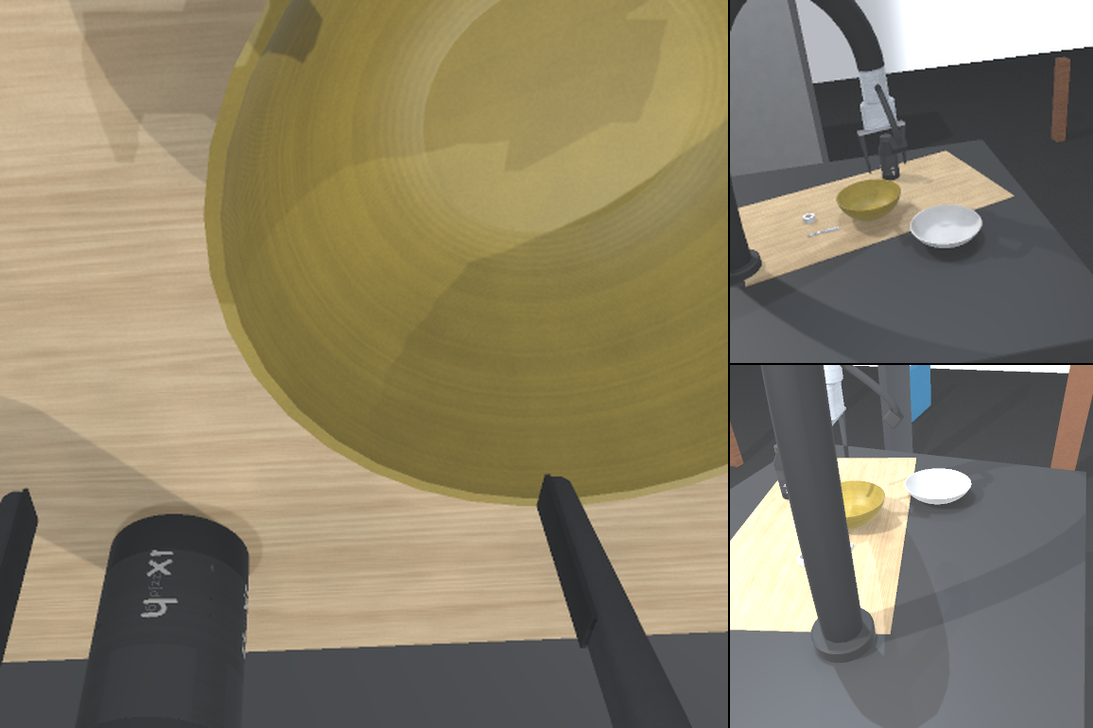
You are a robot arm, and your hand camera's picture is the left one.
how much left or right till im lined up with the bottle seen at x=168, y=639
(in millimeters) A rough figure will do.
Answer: About 37 mm left.
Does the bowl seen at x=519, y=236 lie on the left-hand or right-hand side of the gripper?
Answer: Going by the photo, right.
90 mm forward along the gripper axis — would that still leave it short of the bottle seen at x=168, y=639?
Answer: no
